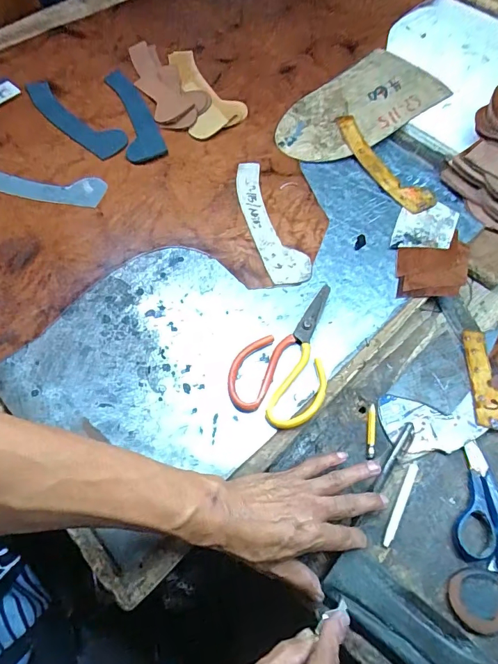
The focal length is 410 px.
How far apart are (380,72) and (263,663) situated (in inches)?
31.13

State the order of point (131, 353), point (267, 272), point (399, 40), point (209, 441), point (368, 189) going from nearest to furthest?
point (209, 441) → point (131, 353) → point (267, 272) → point (368, 189) → point (399, 40)

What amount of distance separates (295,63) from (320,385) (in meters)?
0.562

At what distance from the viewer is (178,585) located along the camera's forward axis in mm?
1069

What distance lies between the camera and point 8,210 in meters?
0.548

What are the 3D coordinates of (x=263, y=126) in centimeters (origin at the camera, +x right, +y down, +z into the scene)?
(2.3, -31.4, 62.8)

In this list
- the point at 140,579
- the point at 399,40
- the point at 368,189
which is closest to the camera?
the point at 140,579

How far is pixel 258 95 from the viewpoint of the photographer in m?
0.670

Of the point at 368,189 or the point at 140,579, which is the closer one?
the point at 140,579

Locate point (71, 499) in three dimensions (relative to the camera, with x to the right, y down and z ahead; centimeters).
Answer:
(-11.2, 10.5, 26.0)

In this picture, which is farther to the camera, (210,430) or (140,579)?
(210,430)

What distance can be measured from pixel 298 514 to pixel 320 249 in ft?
1.055

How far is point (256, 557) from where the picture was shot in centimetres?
34.4

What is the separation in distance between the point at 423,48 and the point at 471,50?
78mm

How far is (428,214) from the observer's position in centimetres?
55.8

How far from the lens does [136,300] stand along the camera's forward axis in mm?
494

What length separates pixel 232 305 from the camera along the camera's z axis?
492 mm

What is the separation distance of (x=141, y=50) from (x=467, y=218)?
59.5cm

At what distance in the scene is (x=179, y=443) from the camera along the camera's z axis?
41.2cm

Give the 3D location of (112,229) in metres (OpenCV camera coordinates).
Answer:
(-0.179, -0.134, 0.540)

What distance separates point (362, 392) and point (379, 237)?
0.690ft

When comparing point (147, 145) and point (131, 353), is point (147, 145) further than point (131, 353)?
Yes

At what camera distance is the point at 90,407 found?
42.8 centimetres
